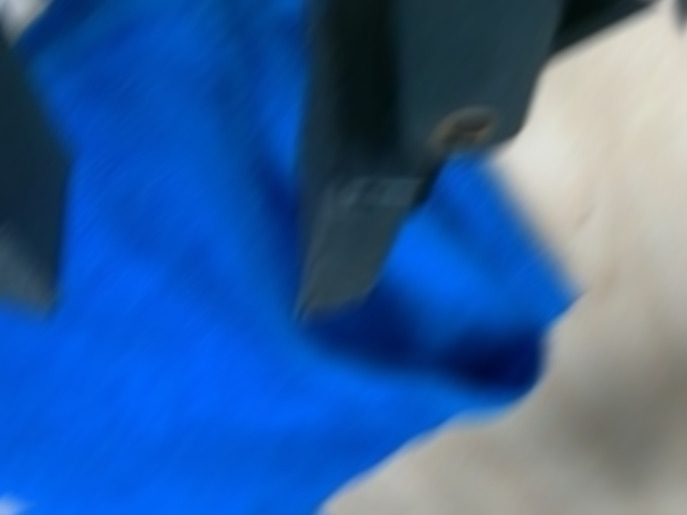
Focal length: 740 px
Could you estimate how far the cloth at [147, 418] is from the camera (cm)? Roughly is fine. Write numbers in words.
Eighteen centimetres.

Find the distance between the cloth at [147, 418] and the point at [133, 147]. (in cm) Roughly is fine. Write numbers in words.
Eight centimetres.

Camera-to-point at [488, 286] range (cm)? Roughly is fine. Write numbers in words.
Eighteen centimetres.

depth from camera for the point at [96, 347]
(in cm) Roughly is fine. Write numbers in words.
Seventeen centimetres.

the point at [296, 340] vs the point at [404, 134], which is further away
The point at [296, 340].

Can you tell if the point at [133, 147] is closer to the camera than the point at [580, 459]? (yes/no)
Yes.

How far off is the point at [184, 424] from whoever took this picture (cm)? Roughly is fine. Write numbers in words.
Nineteen centimetres.

